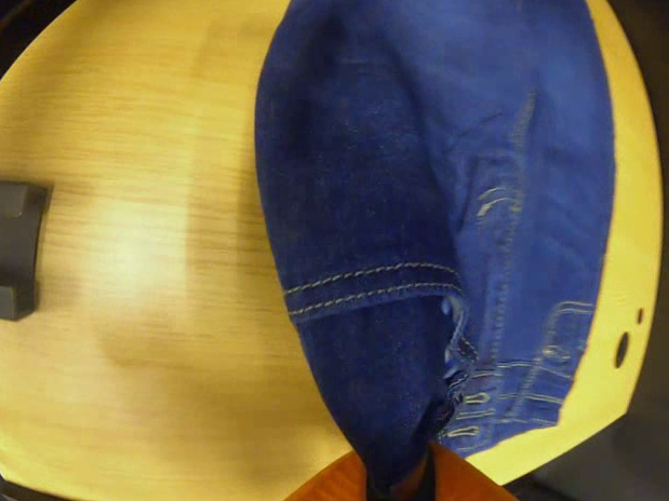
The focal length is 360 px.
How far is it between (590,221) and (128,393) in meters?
0.382

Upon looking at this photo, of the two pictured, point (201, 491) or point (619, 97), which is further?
point (619, 97)

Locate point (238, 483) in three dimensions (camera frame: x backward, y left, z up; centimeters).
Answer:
(-14.6, 6.1, -14.1)

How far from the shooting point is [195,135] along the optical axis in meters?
0.144

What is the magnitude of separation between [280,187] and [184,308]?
0.242 feet

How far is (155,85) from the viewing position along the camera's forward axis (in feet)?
0.439

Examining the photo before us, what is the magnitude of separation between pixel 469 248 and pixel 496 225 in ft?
0.097

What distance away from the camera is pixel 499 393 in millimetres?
213

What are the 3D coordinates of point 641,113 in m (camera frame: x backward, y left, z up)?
(-0.360, -0.480, 0.286)

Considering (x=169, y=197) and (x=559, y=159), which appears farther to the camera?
(x=559, y=159)

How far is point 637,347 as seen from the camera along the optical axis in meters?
0.365

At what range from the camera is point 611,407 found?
0.347 meters

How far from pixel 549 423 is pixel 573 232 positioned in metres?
0.214

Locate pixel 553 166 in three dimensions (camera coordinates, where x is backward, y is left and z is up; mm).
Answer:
(-233, -172, 84)

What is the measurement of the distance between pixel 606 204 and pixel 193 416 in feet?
1.336

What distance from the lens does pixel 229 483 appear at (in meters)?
0.144

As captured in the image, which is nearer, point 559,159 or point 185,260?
point 185,260

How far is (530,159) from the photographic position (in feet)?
0.704

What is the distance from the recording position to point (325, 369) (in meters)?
0.113

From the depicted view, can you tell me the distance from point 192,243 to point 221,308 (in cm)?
3.5

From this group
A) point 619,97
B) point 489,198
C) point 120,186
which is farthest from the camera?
point 619,97

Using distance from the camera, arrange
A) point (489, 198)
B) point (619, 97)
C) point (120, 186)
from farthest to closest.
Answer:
point (619, 97) → point (489, 198) → point (120, 186)

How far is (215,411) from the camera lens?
0.146m
